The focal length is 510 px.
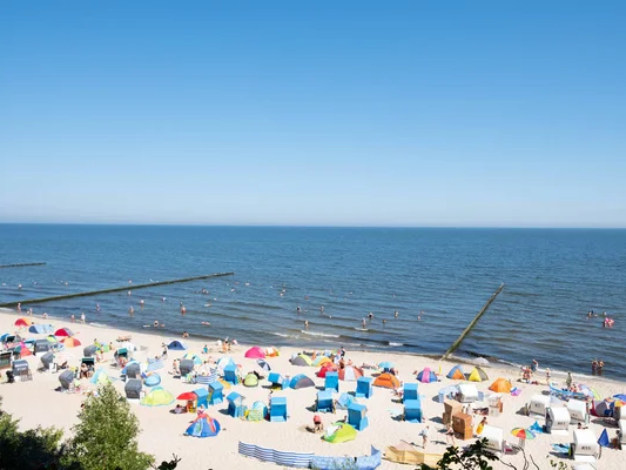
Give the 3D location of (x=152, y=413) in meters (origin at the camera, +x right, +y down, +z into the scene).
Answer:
(-8.66, 9.61, 27.55)

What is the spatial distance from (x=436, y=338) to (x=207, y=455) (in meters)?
30.5

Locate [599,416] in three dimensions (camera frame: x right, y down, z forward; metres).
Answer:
(15.69, 9.94, 27.18)

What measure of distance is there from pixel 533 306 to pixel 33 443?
58114 millimetres

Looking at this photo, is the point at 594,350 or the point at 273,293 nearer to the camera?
the point at 594,350

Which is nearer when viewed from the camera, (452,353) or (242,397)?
(242,397)

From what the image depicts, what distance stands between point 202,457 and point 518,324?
41.1 meters

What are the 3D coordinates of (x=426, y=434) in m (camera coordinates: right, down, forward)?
(5.45, 9.52, 23.98)

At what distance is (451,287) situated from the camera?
78040mm

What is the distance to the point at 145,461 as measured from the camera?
1603 cm

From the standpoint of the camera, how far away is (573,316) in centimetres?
5619

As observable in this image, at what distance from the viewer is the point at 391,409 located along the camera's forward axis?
28261mm

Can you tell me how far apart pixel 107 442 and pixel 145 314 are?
151 feet

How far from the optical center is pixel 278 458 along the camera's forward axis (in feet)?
69.8

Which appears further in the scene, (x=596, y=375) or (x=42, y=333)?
(x=42, y=333)

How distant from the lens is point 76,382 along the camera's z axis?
32042mm

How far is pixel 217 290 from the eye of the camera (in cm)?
7624

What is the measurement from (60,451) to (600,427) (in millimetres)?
25543

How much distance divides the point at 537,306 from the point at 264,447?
4978cm

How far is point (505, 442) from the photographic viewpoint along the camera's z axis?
23.3 m

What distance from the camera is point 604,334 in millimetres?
48648

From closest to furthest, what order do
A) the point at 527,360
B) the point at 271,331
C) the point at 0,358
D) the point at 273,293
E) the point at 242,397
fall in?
1. the point at 242,397
2. the point at 0,358
3. the point at 527,360
4. the point at 271,331
5. the point at 273,293

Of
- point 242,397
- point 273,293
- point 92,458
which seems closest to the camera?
point 92,458
